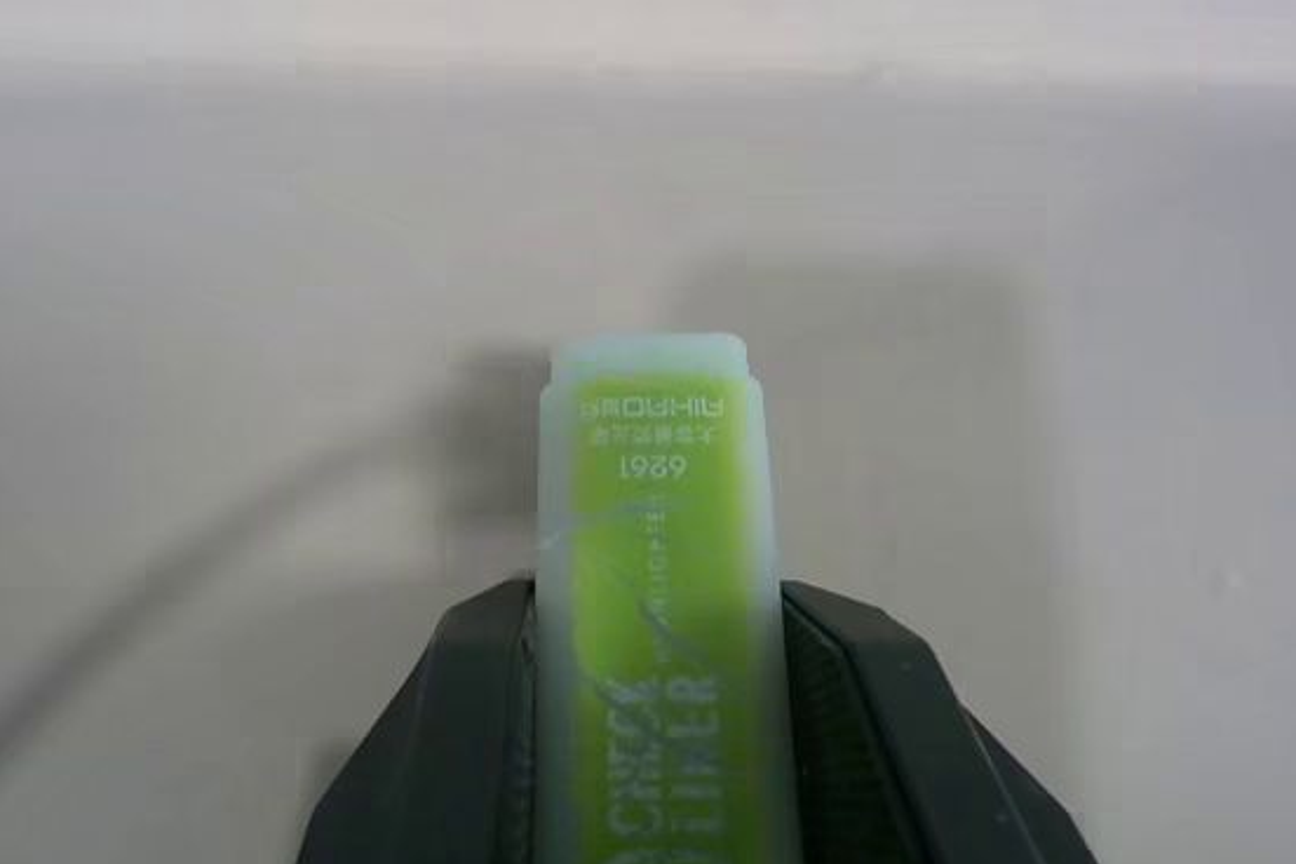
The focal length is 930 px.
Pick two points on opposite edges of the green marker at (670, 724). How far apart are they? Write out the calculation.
True span ≈ 2.2 cm
Edge pixels: (541, 724), (785, 724)
Apparent span = 785 - 541 = 244 px
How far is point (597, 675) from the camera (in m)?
0.084
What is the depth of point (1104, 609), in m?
0.113
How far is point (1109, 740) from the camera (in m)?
0.108
